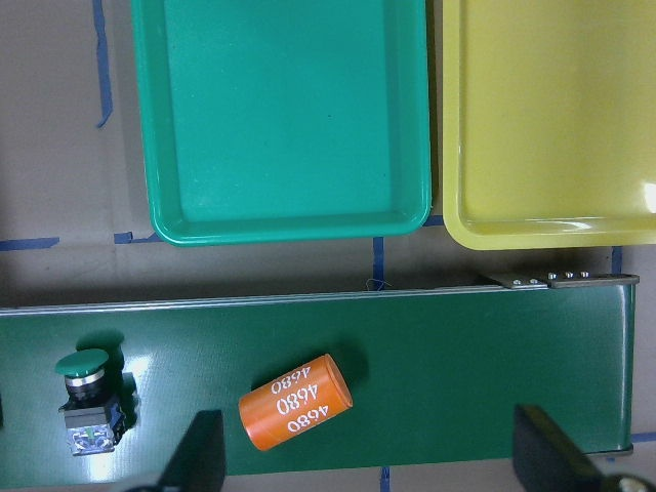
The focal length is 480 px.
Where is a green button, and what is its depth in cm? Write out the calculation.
Pixel: (83, 363)
Edges: (55, 369), (107, 358)
Apparent size = sqrt((107 - 55)**2 + (369 - 358)**2) = 53 px
Real size ~ 4.1 cm
Depth = focal length * real size / apparent size = 480 * 4.1 / 53 = 37.1 cm
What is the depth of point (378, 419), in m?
0.405
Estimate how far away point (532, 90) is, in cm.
44.4
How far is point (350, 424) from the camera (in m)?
0.405
